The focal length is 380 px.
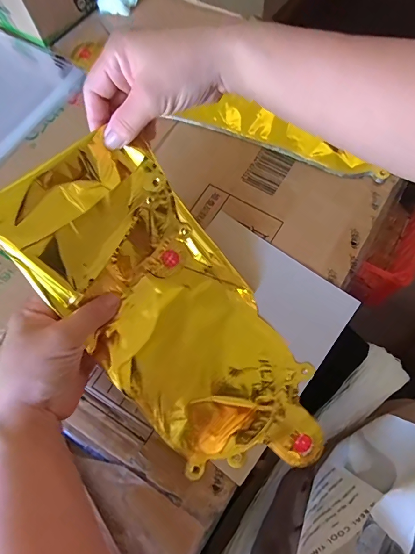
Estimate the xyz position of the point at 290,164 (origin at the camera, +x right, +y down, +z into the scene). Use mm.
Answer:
(91, -123, 411)

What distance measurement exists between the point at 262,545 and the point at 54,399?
0.896 feet

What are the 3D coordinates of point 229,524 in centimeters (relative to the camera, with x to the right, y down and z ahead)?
(2.7, 30.2, 45.4)

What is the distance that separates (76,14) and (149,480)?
57.1cm

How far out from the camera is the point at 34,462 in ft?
0.795

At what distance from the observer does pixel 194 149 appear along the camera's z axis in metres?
0.438

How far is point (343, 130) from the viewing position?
0.271 metres

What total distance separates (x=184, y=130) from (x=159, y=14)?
8.95 inches

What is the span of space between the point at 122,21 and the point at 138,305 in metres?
0.441

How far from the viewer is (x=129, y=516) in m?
0.300

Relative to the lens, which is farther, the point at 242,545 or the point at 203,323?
the point at 242,545

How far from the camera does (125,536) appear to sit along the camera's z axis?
29.4 centimetres

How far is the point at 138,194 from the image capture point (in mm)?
311

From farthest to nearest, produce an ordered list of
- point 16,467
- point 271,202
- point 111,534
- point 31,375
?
1. point 271,202
2. point 111,534
3. point 31,375
4. point 16,467

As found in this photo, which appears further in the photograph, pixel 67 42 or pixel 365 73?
pixel 67 42

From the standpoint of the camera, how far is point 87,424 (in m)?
0.325

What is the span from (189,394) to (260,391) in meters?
0.062

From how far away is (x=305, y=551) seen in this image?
286mm

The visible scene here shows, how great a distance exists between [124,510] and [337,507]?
0.177 m

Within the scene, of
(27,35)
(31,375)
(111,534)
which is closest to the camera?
(31,375)

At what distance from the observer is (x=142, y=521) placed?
0.298m

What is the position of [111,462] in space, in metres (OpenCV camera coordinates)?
(-0.080, 0.155, 0.315)
